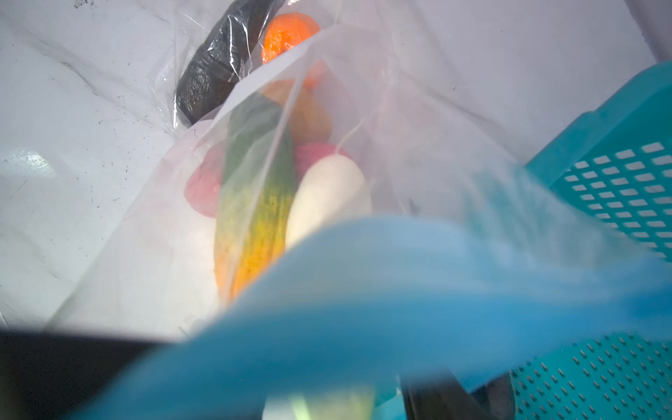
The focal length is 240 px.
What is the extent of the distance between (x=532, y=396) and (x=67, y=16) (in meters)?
0.60

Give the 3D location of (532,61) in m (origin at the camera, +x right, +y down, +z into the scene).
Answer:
(0.194, -0.127, 0.227)

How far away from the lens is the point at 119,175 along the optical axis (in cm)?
24.7

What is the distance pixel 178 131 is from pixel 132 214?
3.74 inches

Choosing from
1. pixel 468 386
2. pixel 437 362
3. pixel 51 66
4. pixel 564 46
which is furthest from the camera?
pixel 51 66

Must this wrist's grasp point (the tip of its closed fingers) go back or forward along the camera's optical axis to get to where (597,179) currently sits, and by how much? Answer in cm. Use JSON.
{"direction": "forward", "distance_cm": 10.0}

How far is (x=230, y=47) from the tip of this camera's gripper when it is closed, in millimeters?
261

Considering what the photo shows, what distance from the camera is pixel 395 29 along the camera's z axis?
0.23m

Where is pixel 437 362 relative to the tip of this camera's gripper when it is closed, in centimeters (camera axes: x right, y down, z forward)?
(3.4, -0.3, -2.0)

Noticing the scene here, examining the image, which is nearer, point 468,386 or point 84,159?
point 468,386

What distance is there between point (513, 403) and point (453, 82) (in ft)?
0.89

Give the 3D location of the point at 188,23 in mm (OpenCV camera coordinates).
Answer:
(-146, -171, 239)

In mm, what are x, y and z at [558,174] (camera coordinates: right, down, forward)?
(126, -15, 131)

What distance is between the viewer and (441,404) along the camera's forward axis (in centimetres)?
5.9

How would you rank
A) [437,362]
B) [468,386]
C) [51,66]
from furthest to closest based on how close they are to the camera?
1. [51,66]
2. [468,386]
3. [437,362]

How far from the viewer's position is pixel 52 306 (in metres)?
0.25

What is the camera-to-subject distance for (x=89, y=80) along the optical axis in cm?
24.5

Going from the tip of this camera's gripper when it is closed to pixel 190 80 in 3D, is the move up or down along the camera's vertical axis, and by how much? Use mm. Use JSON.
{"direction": "up", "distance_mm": 166}

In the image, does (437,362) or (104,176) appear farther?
(104,176)

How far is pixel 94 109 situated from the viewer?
0.806 feet

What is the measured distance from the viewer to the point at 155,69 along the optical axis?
0.24 m

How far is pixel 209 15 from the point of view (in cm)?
23.8

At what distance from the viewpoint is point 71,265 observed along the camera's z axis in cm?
25.1

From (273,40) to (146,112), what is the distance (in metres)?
0.16

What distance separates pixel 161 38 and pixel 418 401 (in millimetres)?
338

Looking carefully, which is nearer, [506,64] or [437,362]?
[437,362]

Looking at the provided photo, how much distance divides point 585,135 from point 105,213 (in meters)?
0.40
